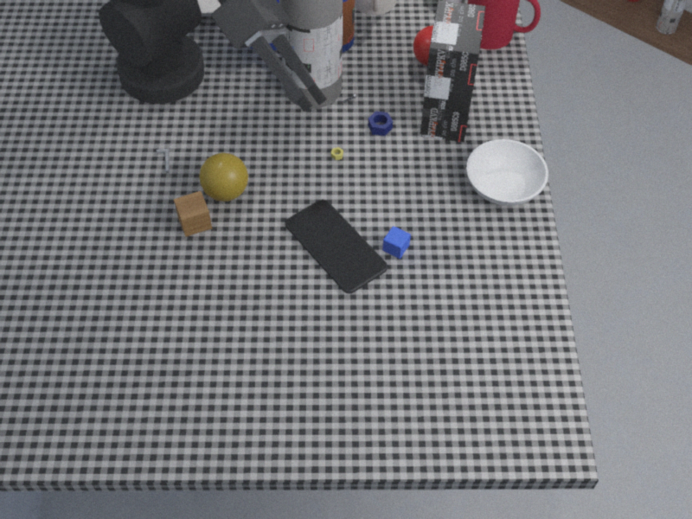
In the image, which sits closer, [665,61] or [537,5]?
[537,5]

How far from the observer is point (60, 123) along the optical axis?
4.554ft

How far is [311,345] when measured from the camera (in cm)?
118.0

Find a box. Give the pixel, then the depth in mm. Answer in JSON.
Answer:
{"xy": [451, 70], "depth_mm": 1262}

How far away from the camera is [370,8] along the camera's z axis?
59.74 inches

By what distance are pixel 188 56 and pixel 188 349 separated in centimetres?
48.8

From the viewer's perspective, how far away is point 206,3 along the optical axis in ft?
5.036

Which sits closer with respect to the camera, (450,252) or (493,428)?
(493,428)

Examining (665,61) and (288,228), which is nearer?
(288,228)

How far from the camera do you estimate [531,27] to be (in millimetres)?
1456

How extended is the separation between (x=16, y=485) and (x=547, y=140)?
1579 mm

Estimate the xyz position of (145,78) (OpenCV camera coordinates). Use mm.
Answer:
(-298, -269, 1393)

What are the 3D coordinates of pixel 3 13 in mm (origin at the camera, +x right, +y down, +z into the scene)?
(-557, -399, 1522)

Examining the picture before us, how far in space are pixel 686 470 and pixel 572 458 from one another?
82.7 centimetres

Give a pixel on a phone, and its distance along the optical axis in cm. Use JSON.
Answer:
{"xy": [336, 246], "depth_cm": 125.7}

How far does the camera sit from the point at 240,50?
4.851ft

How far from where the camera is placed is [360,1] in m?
1.515

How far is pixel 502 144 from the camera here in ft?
4.377

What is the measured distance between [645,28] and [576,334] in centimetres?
98.9
